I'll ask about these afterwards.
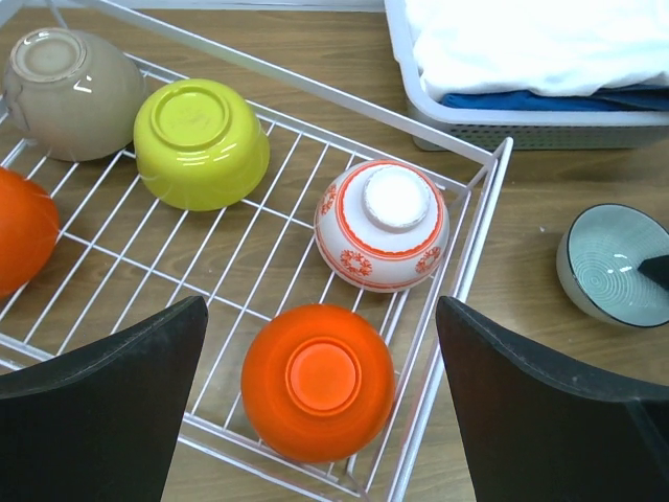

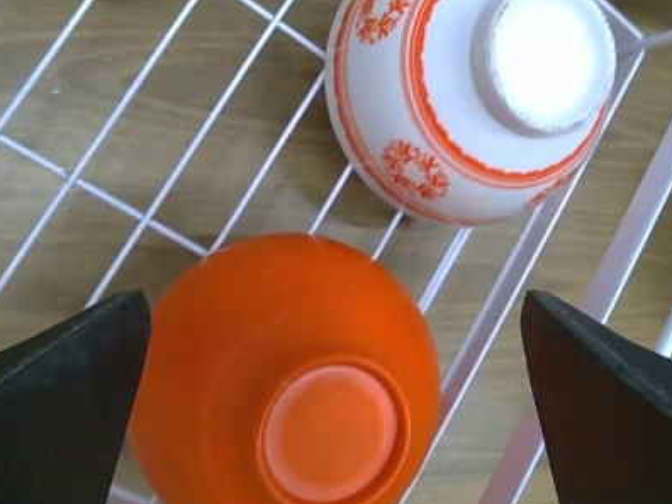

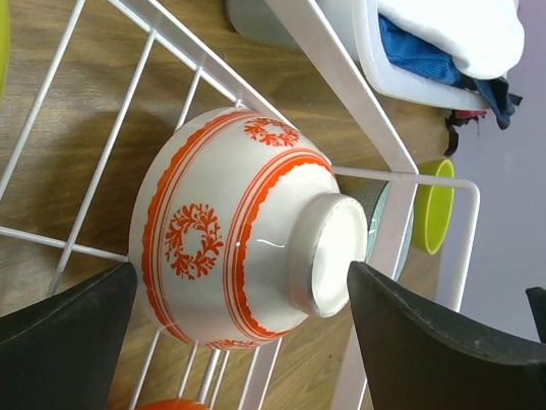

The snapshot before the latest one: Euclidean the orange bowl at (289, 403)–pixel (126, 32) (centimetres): 16.4
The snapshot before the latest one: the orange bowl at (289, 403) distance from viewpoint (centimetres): 18.9
